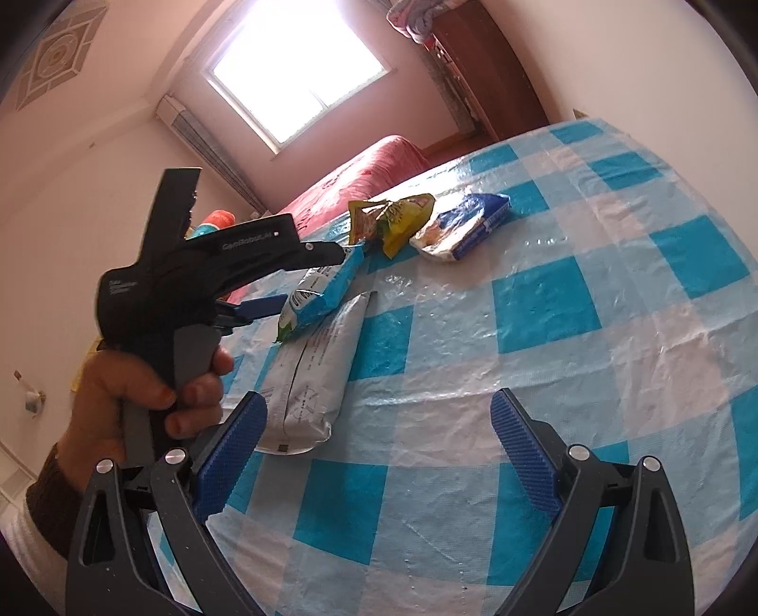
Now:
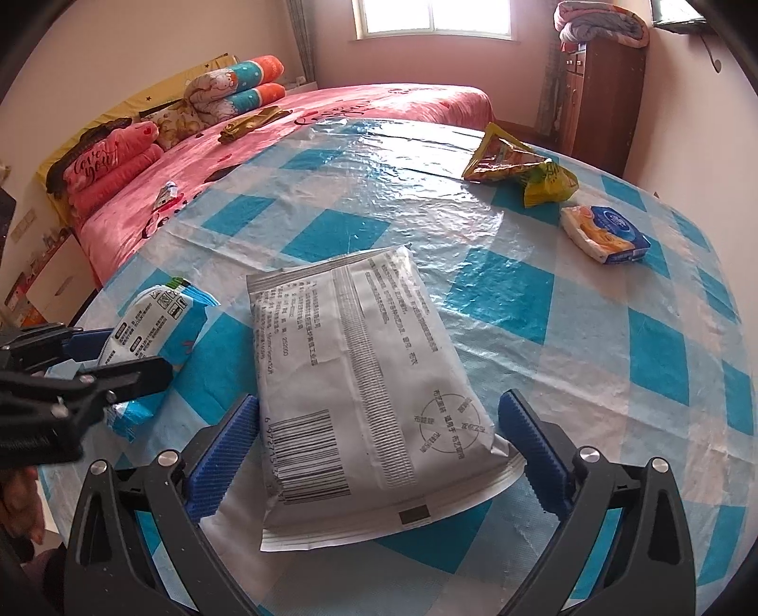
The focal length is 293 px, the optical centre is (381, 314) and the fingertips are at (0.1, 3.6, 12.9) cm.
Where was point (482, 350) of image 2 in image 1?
[359, 401]
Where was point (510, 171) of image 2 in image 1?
[369, 237]
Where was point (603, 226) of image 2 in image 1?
[449, 224]
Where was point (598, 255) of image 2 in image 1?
[446, 257]
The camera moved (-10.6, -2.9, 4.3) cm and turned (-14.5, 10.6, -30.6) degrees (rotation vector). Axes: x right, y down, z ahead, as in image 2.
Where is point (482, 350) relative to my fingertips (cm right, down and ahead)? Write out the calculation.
In image 1: (359, 401)
Lens distortion: small
Without the rotation = (359, 401) rotated by (14.5, -10.6, 30.6) degrees = (284, 292)
Parallax in x = 284 − 482 = -198 px
Pixels from centre = 284 − 381 = -97 px
Depth = (focal length × move right − pixels from centre × move ahead) ÷ parallax = (293 × (-10.6) − (-97) × 4.3) ÷ (-198) = (-3105.8 − (-417.1)) ÷ (-198) = -2688.7 ÷ (-198) = 13.6 cm
Right of the camera ≈ 4.9 cm
Down from the camera ≈ 1.8 cm
From the fingertips = (right, down, depth) − fingertips = (4.9, 1.8, 13.6) − (0.1, 3.6, 12.9) = (4.8, -1.8, 0.7) cm
Is that point where the fingertips would close? maybe
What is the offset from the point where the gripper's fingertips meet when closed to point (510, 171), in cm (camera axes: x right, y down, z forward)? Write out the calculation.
In image 1: (369, 237)
Lens distortion: too large to triangulate
Depth by eye ≈ 19.8 cm
Right of the camera ≈ 10.3 cm
Down from the camera ≈ -11.4 cm
From the fingertips = (right, down, depth) − fingertips = (10.3, -11.4, 19.8) − (0.1, 3.6, 12.9) = (10.2, -15.0, 6.9) cm
Is that point where the fingertips would close? no
